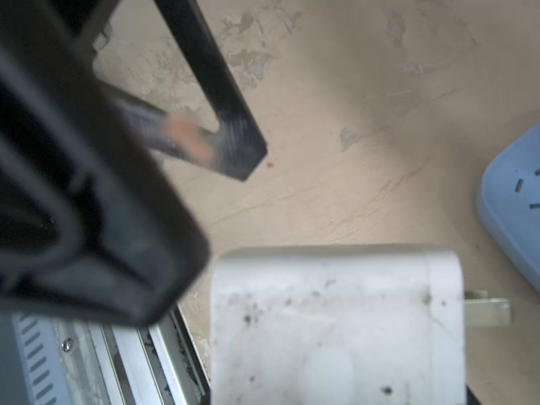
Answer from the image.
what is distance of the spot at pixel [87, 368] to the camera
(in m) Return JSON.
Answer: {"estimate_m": 0.297}
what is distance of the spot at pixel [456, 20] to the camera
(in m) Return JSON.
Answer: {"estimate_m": 0.231}
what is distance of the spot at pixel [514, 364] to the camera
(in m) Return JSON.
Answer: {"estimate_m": 0.164}
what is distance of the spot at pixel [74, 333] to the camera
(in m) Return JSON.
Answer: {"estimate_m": 0.310}
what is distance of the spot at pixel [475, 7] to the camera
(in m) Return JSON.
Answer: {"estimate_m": 0.227}
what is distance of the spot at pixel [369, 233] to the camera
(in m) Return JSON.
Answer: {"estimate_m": 0.222}
